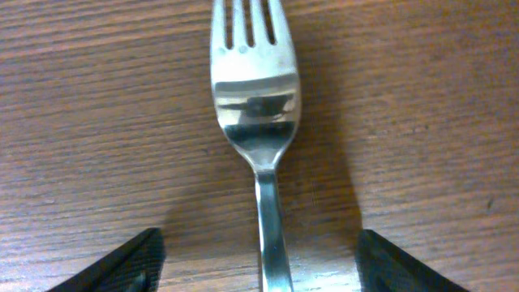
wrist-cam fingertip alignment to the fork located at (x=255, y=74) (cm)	0.1 to the left, then 5.7 up
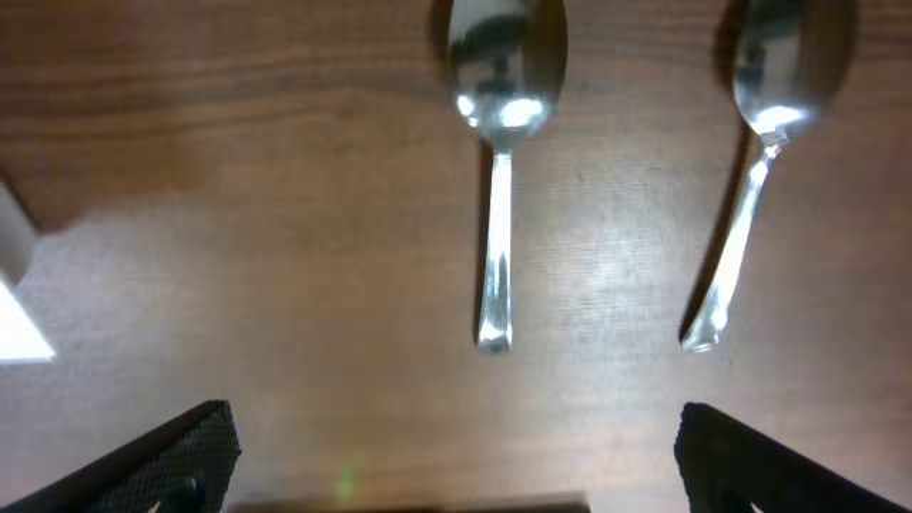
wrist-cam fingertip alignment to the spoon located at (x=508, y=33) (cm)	1.9 to the right, then 7.5 up
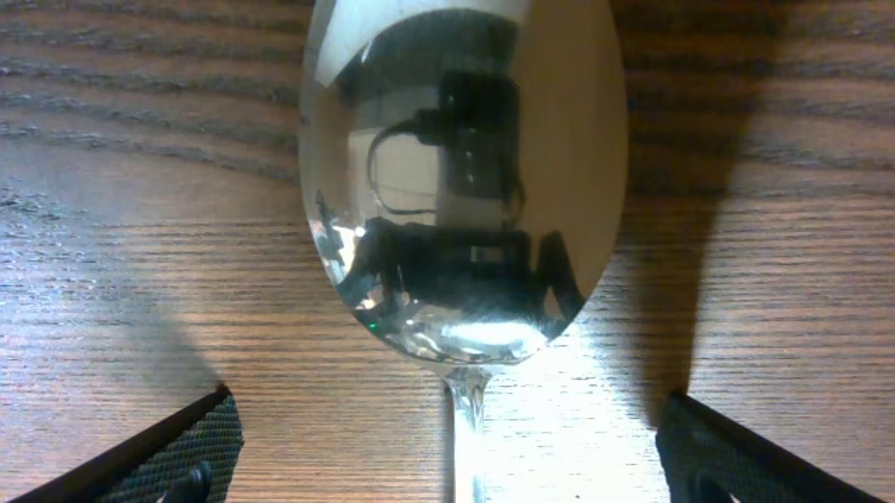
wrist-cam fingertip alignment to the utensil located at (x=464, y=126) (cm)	0.3 to the right, then 6.2 up
